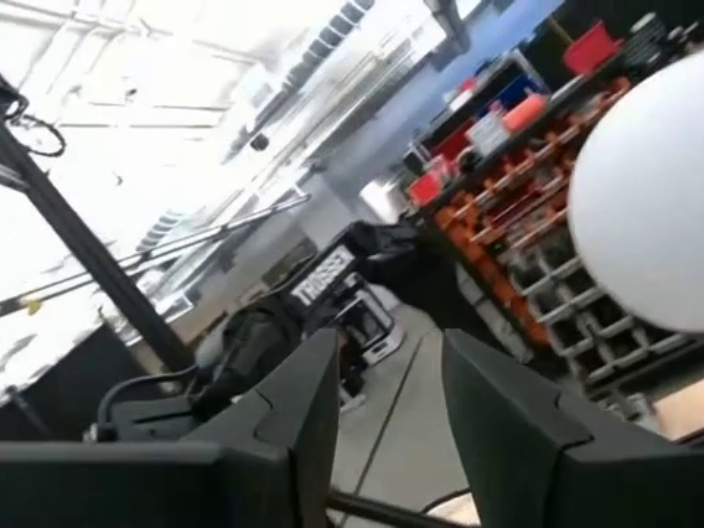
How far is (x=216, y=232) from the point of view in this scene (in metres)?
5.02

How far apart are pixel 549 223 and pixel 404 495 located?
5.598 feet

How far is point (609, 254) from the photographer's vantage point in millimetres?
341

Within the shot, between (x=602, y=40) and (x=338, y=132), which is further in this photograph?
(x=338, y=132)

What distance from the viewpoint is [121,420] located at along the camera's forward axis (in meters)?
0.30

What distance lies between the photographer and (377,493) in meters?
2.90

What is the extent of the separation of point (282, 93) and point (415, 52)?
5.071 ft

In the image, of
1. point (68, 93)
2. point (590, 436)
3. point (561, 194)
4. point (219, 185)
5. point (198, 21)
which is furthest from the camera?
point (219, 185)

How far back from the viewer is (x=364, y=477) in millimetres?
3227

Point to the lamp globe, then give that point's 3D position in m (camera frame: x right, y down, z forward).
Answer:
(693,191), at (0.209, -0.045, 0.293)

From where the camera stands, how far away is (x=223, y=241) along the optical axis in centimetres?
508.6

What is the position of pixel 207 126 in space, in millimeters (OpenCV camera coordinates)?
(-1349, -1276, 4369)

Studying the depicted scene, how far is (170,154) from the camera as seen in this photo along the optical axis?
4.33 metres

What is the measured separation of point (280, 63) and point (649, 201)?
4221mm

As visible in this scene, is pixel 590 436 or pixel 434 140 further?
pixel 434 140

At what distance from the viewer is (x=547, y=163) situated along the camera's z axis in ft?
6.54

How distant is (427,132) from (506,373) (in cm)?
457.6

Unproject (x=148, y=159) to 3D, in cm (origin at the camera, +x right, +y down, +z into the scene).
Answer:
(-179.6, -92.5, 412.3)
